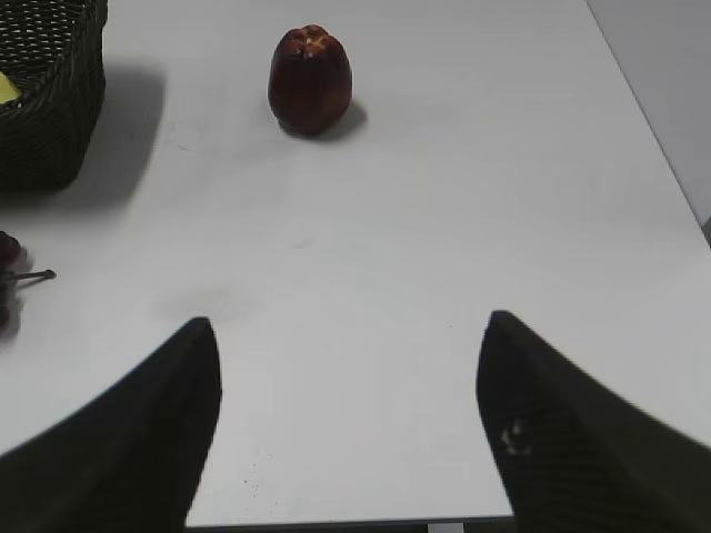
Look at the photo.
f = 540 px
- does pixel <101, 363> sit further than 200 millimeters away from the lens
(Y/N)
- Y
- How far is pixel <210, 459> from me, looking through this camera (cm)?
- Estimated at 31.7 centimeters.
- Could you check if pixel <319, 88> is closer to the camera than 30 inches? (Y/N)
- Y
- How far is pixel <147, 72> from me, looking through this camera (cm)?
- Somewhere near 53.8 centimeters.
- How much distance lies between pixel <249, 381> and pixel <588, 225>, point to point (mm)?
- Best guess: 273 millimeters.
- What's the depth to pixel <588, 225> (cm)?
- It's roughly 41.6 centimeters from the lens.
